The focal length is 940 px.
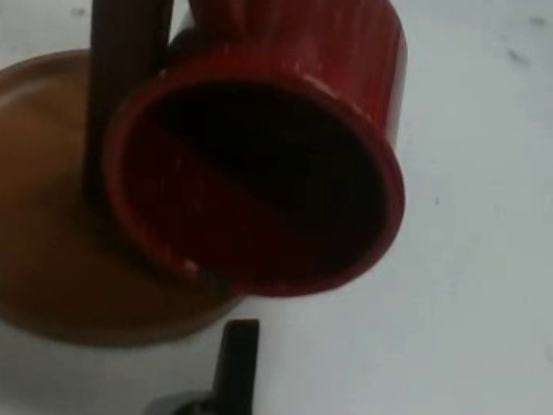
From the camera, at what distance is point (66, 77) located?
1.404 ft

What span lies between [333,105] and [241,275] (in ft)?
0.274

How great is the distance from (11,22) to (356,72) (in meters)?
0.235

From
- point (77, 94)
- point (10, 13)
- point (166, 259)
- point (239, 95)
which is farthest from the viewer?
point (10, 13)

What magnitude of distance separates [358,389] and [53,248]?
5.22 inches

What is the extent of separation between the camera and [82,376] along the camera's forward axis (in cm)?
36.1

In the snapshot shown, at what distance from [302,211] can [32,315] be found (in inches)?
4.23

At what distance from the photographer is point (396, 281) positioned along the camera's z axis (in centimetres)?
41.6

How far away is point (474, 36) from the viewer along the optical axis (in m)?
0.535

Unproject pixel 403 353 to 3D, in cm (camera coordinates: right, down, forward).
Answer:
(5.3, 6.1, 39.3)

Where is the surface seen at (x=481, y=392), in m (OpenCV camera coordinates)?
(0.084, 0.076, 0.388)

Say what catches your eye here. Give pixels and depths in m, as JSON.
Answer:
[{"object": "glossy red mug", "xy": [277, 141], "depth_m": 0.385}]

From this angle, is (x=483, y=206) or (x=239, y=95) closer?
(x=239, y=95)

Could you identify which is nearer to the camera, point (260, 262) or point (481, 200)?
point (260, 262)

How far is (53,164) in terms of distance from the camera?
15.70 inches

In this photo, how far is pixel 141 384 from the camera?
363 millimetres

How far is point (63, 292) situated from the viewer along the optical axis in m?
0.364

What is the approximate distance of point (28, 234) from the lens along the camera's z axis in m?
0.376
